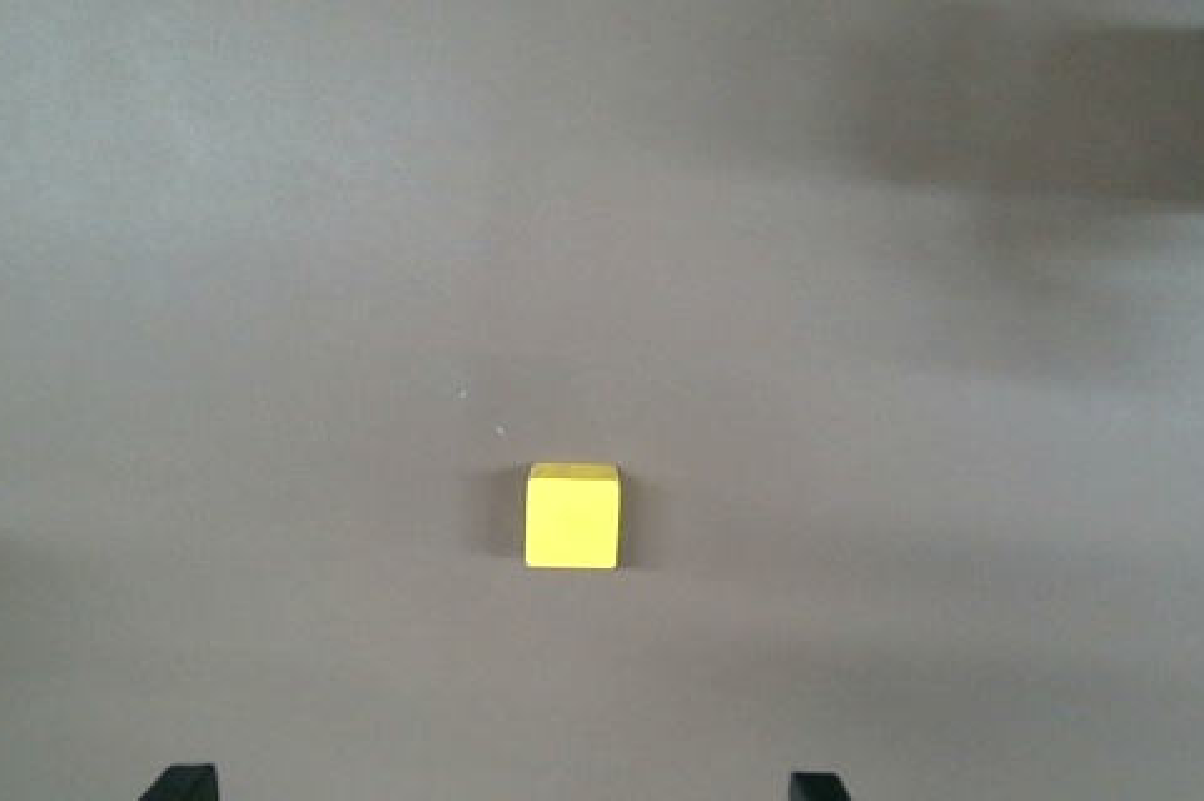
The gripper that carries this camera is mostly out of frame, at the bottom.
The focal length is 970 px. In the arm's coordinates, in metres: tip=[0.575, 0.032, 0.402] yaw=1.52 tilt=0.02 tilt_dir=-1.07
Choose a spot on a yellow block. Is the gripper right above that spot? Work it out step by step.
Yellow block: at (574, 496)
Spot straight below the gripper: (564, 462)
Offset right in the image ≈ 0.007 m
Offset up in the image ≈ -0.014 m
Image right, in the arm's axes = (cos(yaw), sin(yaw)) = (cos(1.52), sin(1.52)) = (0.051, 0.999)
Image up, in the arm's axes = (-sin(yaw), cos(yaw)) = (-0.999, 0.051)
Move = offset right · image right + offset up · image up = 0.007 · (0.051, 0.999) + (-0.014) · (-0.999, 0.051) = (0.014, 0.006) m
Target = tip + move = (0.575, 0.032) + (0.014, 0.006) = (0.589, 0.038) m
Length of the move = √(0.014² + 0.006²) = 0.015 m
Lined up (within 0.02 m)? 0.015 < 0.02, so yes
